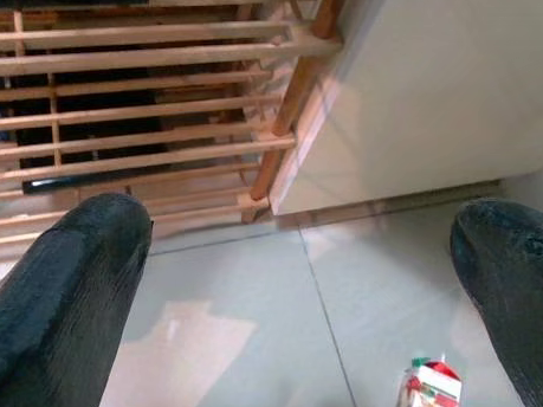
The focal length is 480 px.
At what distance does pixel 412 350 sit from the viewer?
84.4cm

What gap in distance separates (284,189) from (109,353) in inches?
25.87

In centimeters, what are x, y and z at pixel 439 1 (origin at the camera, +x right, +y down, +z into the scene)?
(14.4, -17.3, 40.1)

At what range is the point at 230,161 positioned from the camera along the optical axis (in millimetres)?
870

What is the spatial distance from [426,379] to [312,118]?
494 millimetres

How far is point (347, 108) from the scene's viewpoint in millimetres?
539

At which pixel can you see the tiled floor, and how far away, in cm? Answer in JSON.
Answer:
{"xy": [272, 378], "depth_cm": 75.9}

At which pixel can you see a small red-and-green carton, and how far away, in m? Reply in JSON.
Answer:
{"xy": [428, 391], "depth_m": 0.792}

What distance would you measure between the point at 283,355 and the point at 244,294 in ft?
0.38

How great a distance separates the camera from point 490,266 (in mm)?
88

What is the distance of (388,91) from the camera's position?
20.68 inches

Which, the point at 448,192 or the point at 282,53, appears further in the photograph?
the point at 448,192

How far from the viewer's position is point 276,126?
24.97 inches

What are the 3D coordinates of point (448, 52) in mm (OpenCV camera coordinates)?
(179, -153, 477)

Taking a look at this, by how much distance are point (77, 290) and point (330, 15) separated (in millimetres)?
430

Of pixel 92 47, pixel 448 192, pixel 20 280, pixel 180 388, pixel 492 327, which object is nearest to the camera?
pixel 20 280

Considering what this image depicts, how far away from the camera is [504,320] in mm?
86

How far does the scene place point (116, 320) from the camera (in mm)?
84

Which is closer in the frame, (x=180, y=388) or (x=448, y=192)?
(x=180, y=388)
